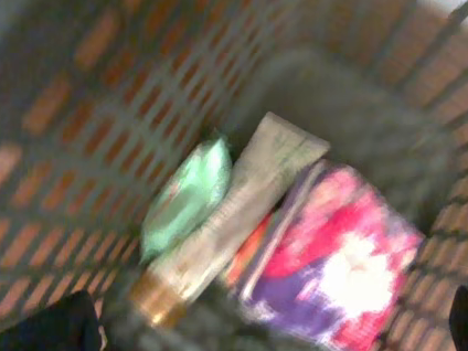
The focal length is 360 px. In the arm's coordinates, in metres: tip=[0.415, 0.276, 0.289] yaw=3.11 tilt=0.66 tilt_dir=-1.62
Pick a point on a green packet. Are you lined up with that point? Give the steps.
Green packet: pixel (192, 193)
Where the gripper would land if lowered straight down: (271, 274)
Offset right in the picture ~ -0.068 m
Offset up in the picture ~ 0.065 m
Picture right, in the arm's axes = (cos(yaw), sin(yaw)) = (cos(3.11), sin(3.11)) = (-1.000, 0.032)
Picture up, in the arm's axes = (-sin(yaw), cos(yaw)) = (-0.032, -1.000)
Move = offset right * picture right + offset up * picture up = -0.068 * (-1.000, 0.032) + 0.065 * (-0.032, -1.000) = (0.066, -0.067) m
Target = tip + move = (0.415, 0.276) + (0.066, -0.067) = (0.481, 0.209) m
Distance to move = sqrt(0.066**2 + (-0.067)**2) = 0.094 m
Lined up (within 0.02 m)? 0.094 >= 0.02, so no
